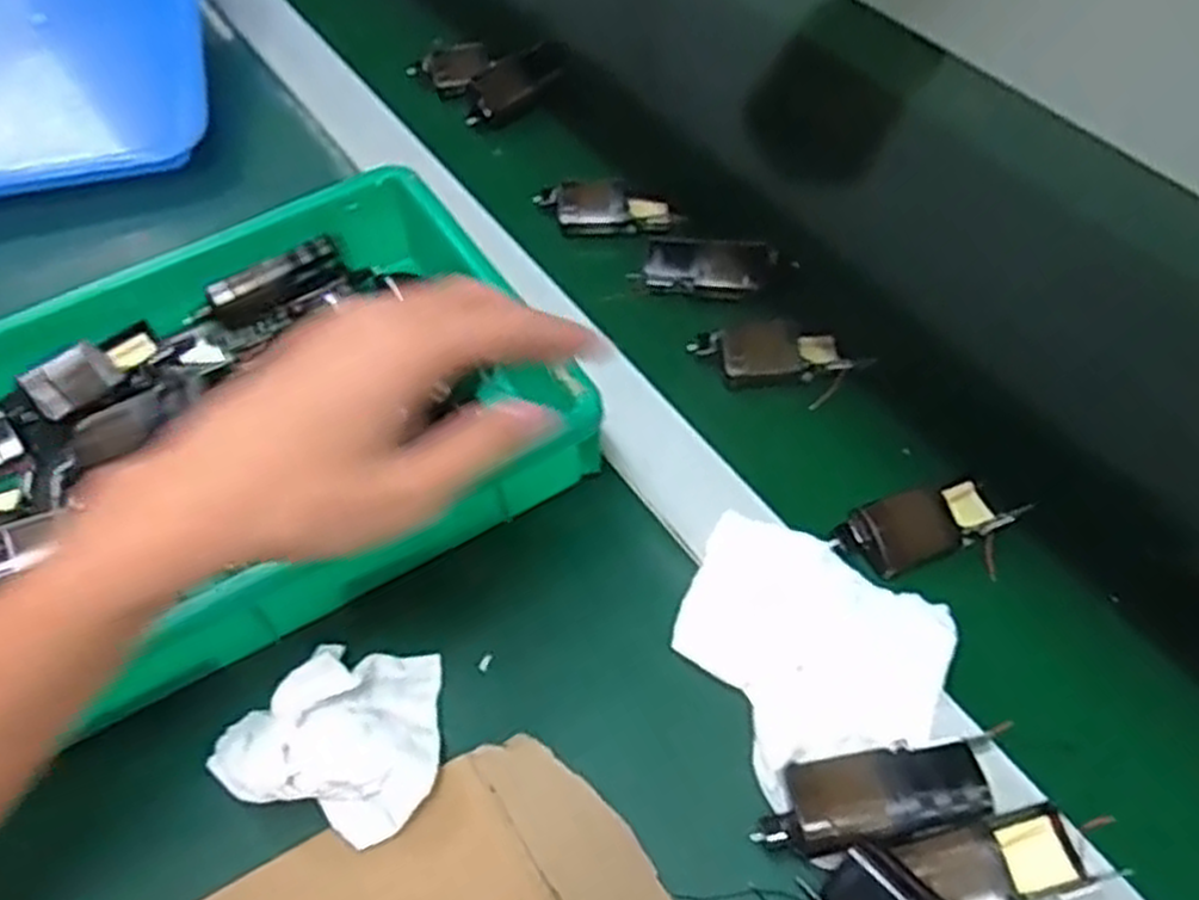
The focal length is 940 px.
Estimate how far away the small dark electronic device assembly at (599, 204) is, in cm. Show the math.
Edges: (536, 207), (673, 208)
Real size ≈ 9.0 cm
Size in pixels = √((673 - 536)² + (208 - 207)²) = 137 px
Depth = focal length · real size / size in pixels = 940 · 9.0 / 137 = 61.8 cm
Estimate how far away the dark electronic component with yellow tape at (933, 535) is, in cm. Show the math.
Edges: (836, 526), (1012, 526)
Real size ≈ 8.6 cm
Size in pixels = 1012 - 836 = 176 px
Depth = focal length · real size / size in pixels = 940 · 8.6 / 176 = 45.9 cm
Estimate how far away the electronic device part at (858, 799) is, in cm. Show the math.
Edges: (749, 834), (990, 787)
Real size ≈ 9.9 cm
Size in pixels = √((990 - 749)² + (834 - 787)²) = 246 px
Depth = focal length · real size / size in pixels = 940 · 9.9 / 246 = 37.8 cm
